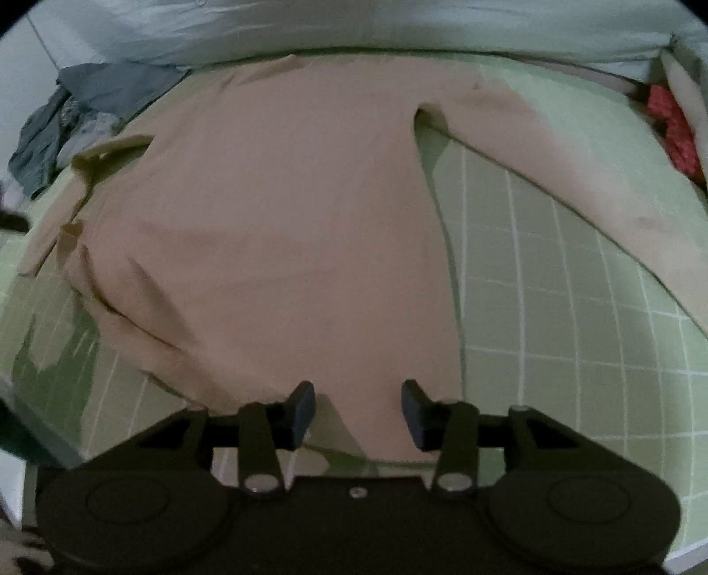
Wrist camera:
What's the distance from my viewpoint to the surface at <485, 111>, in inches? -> 12.3
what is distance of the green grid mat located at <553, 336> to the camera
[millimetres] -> 180
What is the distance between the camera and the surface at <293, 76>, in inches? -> 15.8
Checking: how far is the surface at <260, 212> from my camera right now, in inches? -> 9.7
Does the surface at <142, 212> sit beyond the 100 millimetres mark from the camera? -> Yep
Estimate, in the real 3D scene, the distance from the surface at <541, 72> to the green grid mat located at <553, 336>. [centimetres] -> 51.1
